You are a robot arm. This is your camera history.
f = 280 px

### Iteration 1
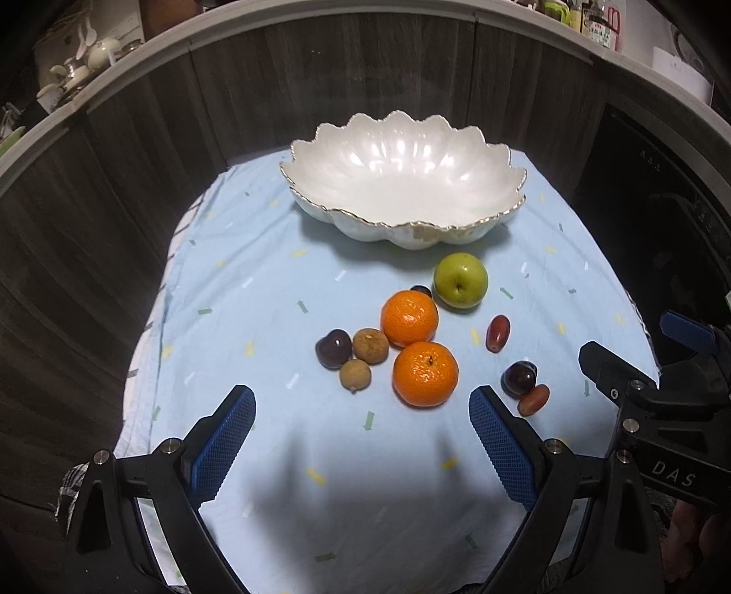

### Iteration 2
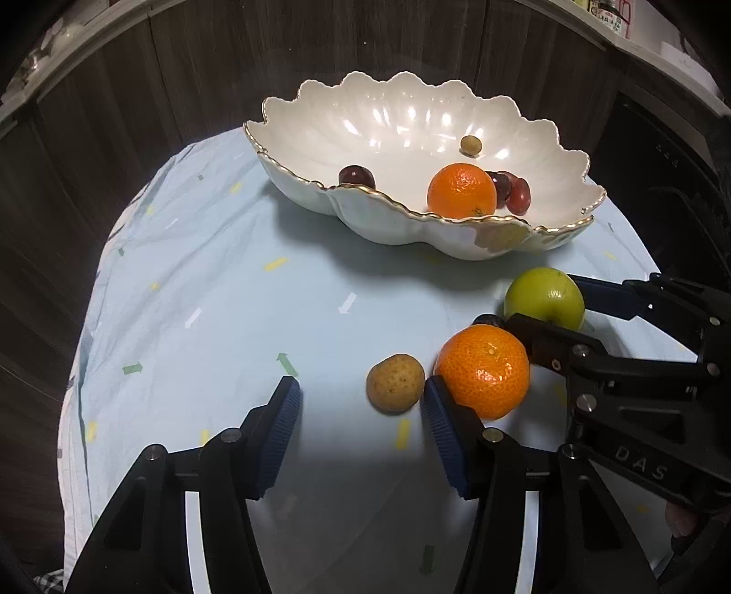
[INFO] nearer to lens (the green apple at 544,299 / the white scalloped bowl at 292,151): the green apple
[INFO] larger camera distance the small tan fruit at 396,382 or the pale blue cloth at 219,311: the pale blue cloth

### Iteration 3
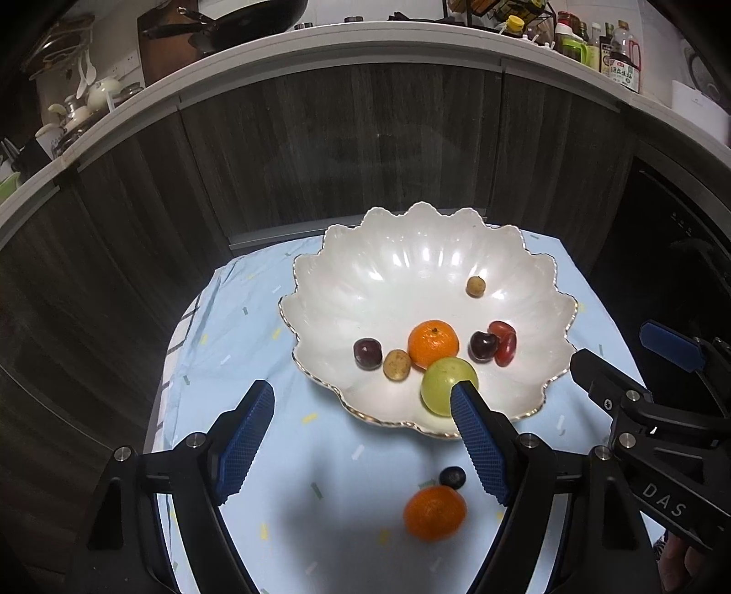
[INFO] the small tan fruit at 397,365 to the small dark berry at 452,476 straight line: 10.9 cm
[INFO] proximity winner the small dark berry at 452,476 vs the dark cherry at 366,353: the small dark berry
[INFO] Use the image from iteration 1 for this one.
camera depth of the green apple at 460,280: 21.8 cm
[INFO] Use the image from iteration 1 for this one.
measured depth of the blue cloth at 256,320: 24.5 cm
